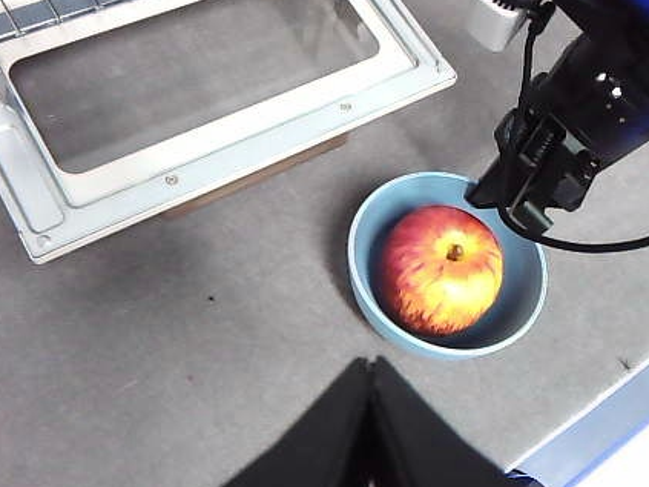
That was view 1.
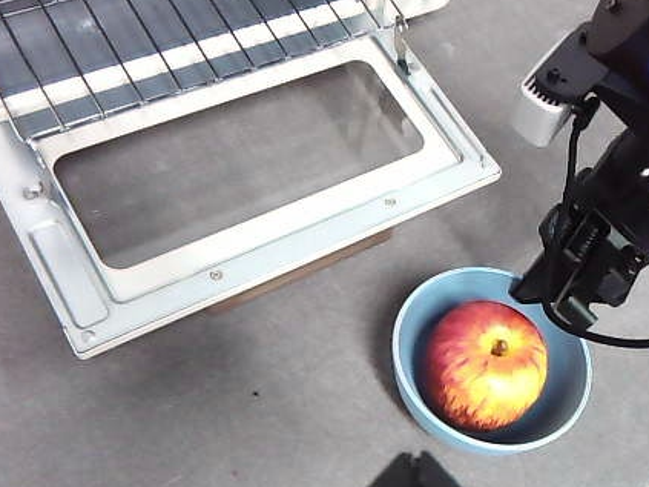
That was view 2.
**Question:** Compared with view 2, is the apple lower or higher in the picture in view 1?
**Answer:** higher

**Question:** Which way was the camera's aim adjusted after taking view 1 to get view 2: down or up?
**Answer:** up

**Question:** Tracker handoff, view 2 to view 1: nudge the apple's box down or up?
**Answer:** up

